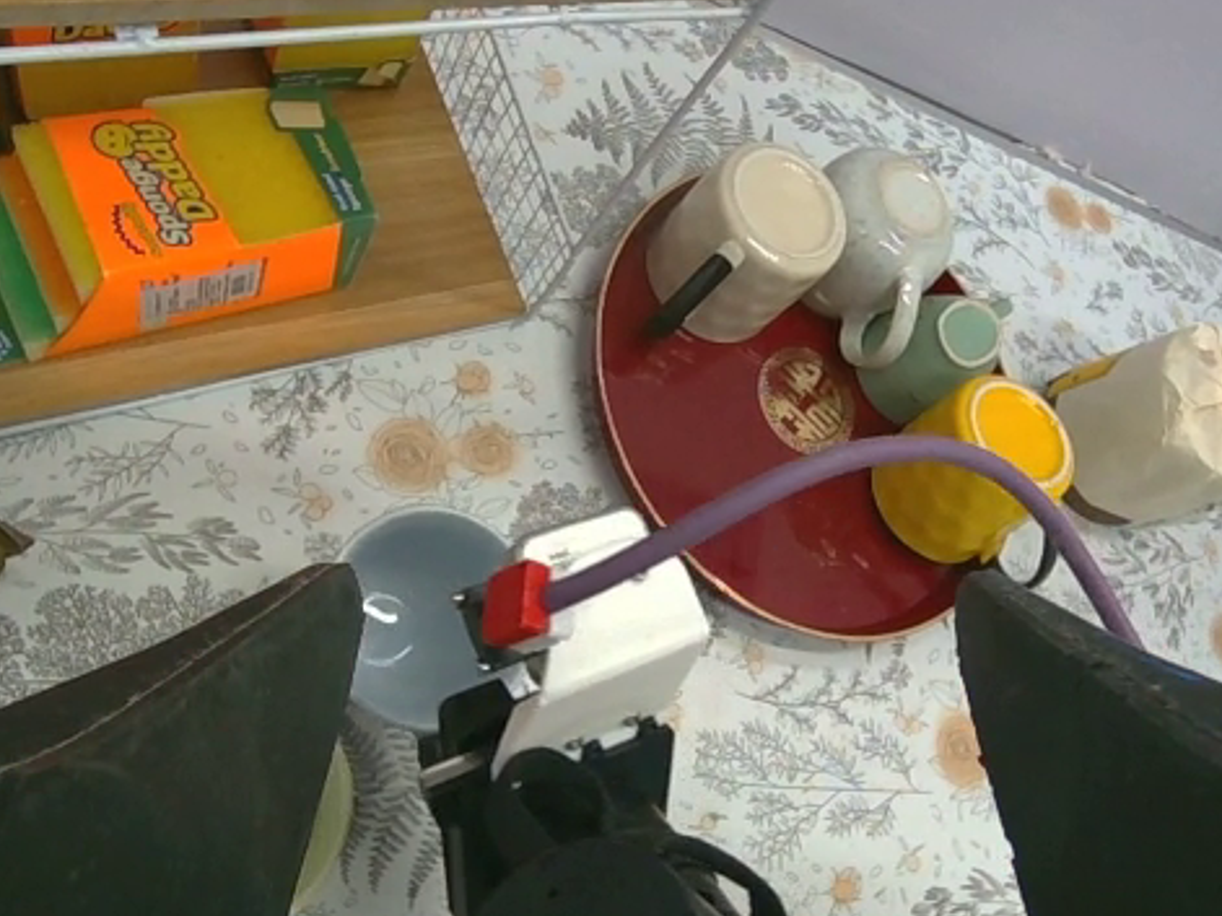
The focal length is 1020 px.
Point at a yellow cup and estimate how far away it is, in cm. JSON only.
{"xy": [948, 512], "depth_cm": 57.9}
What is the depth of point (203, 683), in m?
0.100
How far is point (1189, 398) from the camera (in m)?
0.613
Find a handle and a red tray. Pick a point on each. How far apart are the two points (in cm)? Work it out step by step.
Handle: pixel (727, 255), depth ≈ 53.2 cm
Red tray: pixel (704, 416), depth ≈ 58.8 cm
Gap across the image ≈ 8.2 cm
Depth gap = 58.8 − 53.2 = 5.6 cm
Straight-line distance = √(gap across the image² + depth gap²) = √(8.2² + 5.6²) = 9.9 cm
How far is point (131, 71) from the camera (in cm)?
43.2
